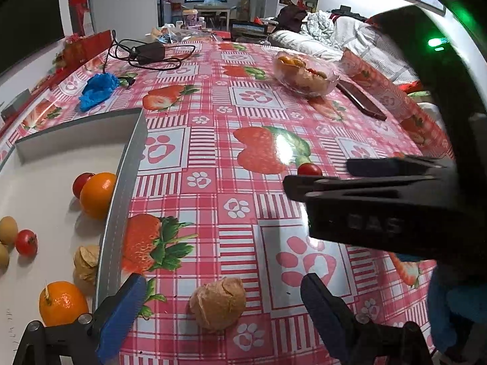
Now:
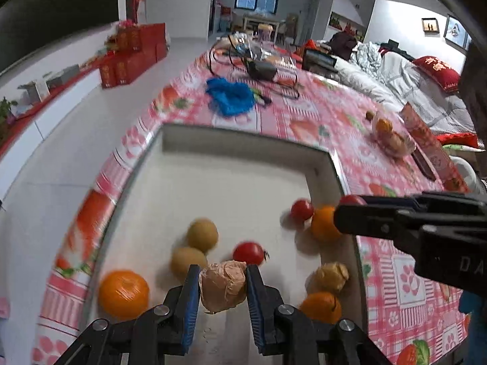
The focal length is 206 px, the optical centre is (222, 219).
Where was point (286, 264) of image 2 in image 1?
[60, 250]
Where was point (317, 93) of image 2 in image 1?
[214, 57]
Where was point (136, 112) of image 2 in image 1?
hidden
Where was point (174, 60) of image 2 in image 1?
hidden
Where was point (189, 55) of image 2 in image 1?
hidden
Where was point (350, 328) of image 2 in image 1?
on the gripper
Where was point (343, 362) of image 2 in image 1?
on the gripper
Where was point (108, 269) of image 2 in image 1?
out of view
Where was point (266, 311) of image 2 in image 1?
on the gripper
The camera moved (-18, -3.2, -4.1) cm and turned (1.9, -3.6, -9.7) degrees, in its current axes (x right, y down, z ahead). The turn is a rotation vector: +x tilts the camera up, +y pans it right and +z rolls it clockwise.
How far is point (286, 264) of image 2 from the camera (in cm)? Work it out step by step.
Match in image 1: (60, 250)
Lens distortion: too large to triangulate
Depth by eye ≈ 17.4 cm
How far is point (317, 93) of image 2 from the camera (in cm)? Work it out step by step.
Match in image 1: (214, 57)
Lens distortion: too large to triangulate
Depth by eye ≈ 42.2 cm
